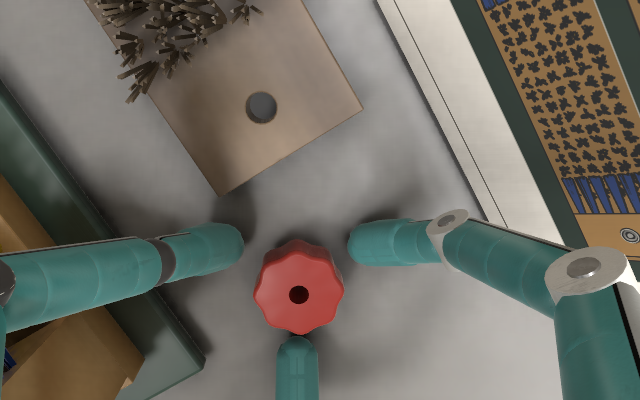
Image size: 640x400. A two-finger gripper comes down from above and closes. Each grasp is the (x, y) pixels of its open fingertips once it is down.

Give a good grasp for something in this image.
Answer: [[227, 276], [370, 275]]

